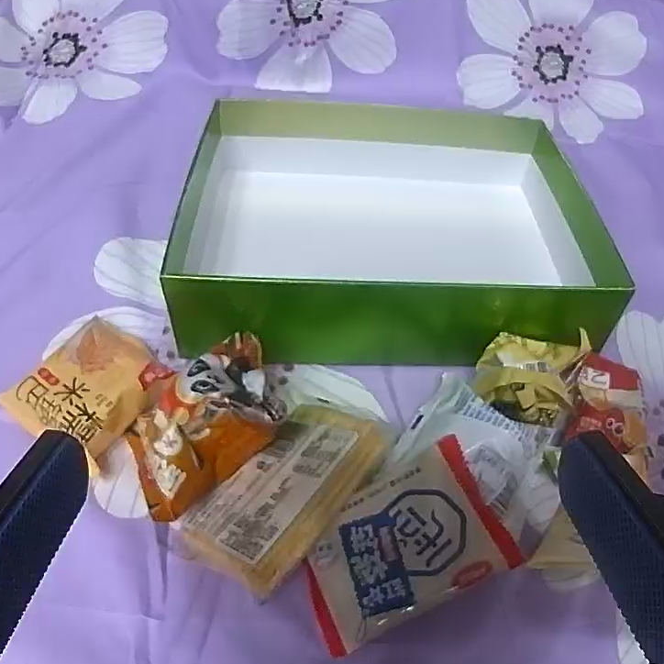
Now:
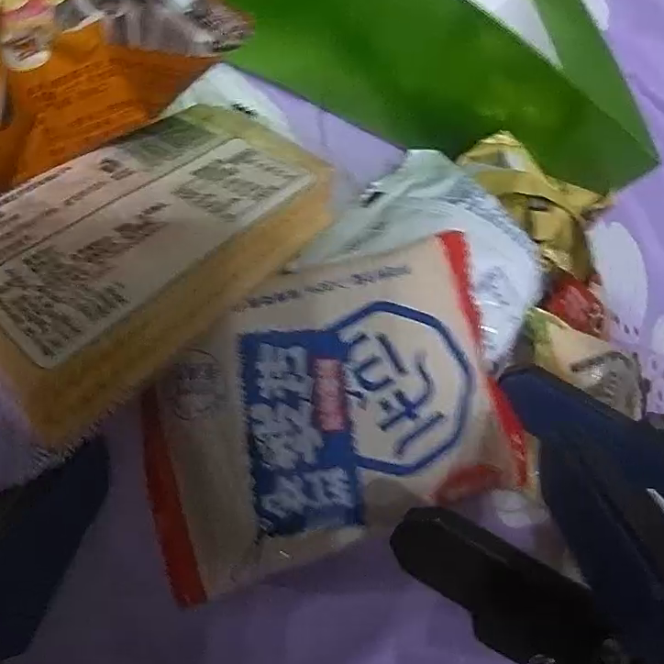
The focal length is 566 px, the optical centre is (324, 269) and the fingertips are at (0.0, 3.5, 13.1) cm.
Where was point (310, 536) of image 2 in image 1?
[387, 613]
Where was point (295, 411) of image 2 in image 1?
[372, 555]
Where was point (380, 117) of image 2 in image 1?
[429, 349]
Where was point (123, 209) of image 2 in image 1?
[272, 486]
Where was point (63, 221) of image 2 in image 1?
[246, 500]
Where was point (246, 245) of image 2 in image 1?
[331, 484]
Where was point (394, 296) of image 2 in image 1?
[414, 485]
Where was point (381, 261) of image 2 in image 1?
[405, 469]
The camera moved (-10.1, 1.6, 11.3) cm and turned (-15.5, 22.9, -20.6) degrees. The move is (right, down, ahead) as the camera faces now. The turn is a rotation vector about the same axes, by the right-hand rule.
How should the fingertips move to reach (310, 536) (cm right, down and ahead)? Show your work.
Match in image 1: (387, 613)
Lens distortion: noticeable, but triangulation still works here
With the camera's turn undone = (387, 613) rotated by (15.5, -22.9, 20.6) degrees = (69, 407)
Shift in x = 69 - 310 = -241 px
Pixels from centre = 69 - 324 = -255 px
Depth = (focal length * move right - pixels from centre * move ahead) / shift = (566 * (-10.1) - (-255) * 11.3) / (-241) = (-5716.6 - (-2881.5)) / (-241) = -2835.1 / (-241) = 11.8 cm
Right of the camera: about -0.3 cm
Down from the camera: about 6.0 cm
From the fingertips = (right, down, depth) - fingertips = (-0.3, 6.0, 11.8) - (0.0, 3.5, 13.1) = (-0.3, 2.5, -1.3) cm
Between the fingers? no
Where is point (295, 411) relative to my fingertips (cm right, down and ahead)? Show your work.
Match in image 1: (372, 555)
Lens distortion: noticeable, but triangulation still works here
With the camera's turn undone = (372, 555) rotated by (15.5, -22.9, 20.6) degrees = (72, 356)
Shift in x = 72 - 295 = -223 px
Pixels from centre = 72 - 324 = -252 px
Depth = (focal length * move right - pixels from centre * move ahead) / shift = (566 * (-10.1) - (-252) * 11.3) / (-223) = (-5716.6 - (-2847.6)) / (-223) = -2869 / (-223) = 12.9 cm
Right of the camera = (x - centre x) * depth / focal length = (295 - 324) * 12.9 / 566 = -0.7 cm
Down from the camera = (y - centre y) * depth / focal length = (411 - 269) * 12.9 / 566 = 3.2 cm
From the fingertips = (right, down, depth) - fingertips = (-0.7, 3.2, 12.9) - (0.0, 3.5, 13.1) = (-0.7, -0.3, -0.2) cm
Between the fingers? yes
